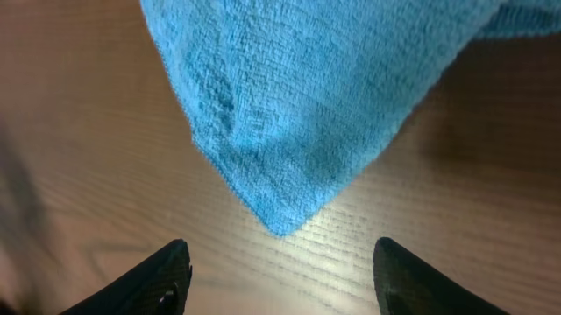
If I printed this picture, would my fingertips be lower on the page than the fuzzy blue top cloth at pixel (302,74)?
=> Yes.
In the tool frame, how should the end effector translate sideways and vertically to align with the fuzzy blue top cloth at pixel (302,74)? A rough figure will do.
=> Move the gripper 1 centimetre right and 5 centimetres up.
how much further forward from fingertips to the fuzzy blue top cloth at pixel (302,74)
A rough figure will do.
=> Estimated 5 centimetres.
